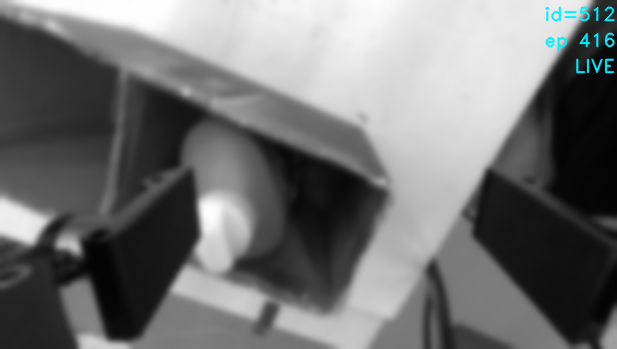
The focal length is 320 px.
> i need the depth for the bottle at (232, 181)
17.3 cm
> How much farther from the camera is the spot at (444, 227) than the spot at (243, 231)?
20.5 cm
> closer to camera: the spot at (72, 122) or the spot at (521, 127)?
the spot at (72, 122)
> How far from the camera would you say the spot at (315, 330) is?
44.1 cm
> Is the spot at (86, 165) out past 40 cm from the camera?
no
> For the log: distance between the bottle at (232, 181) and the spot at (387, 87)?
21.0 cm
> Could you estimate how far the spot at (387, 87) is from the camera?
31.8 cm
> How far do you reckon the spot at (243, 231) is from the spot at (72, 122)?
23.5 cm
